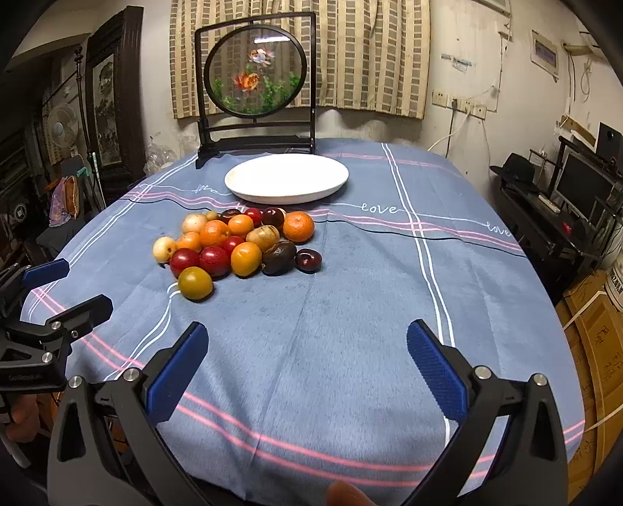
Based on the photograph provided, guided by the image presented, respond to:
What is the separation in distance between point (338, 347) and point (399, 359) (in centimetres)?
5.9

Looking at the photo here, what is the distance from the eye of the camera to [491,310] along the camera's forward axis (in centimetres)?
22.7

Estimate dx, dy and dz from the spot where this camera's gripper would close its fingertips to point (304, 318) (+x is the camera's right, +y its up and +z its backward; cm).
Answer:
(-0.5, -2.8, -10.6)

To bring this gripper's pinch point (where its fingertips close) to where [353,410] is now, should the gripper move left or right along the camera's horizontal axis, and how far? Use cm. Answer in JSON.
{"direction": "right", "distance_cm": 3.4}

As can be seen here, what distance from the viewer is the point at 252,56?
1.568 ft

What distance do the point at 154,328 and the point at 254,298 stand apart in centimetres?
12.1

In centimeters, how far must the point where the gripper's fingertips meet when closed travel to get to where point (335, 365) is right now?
9.1

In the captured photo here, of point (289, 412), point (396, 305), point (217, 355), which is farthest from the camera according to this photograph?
point (396, 305)

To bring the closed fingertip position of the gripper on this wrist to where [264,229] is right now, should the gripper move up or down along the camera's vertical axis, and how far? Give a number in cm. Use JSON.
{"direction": "up", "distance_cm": 6.9}

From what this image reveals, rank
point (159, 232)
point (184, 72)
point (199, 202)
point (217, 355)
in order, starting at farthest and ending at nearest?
1. point (184, 72)
2. point (199, 202)
3. point (159, 232)
4. point (217, 355)

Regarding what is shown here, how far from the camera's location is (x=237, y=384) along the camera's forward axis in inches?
6.71

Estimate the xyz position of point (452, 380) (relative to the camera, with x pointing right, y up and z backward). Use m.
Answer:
(0.048, -0.042, -0.061)

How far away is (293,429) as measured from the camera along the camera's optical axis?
5.65 inches

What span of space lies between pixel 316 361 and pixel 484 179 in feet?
4.94

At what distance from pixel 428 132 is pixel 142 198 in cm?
131.6

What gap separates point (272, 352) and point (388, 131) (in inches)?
49.95

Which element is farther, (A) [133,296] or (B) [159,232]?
(B) [159,232]

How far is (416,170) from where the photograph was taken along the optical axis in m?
0.55

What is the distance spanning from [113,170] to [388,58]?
190.7 centimetres

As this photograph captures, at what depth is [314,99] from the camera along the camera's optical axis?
559 millimetres

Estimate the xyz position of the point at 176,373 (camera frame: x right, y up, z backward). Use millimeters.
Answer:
(-49, -45, -72)

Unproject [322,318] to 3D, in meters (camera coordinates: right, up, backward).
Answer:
(0.015, -0.065, -0.234)

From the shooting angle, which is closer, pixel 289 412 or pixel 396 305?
pixel 289 412

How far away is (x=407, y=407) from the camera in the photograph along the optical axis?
156 millimetres

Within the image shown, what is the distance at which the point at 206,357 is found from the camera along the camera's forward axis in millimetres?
183

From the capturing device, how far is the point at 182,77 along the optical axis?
3.272 feet
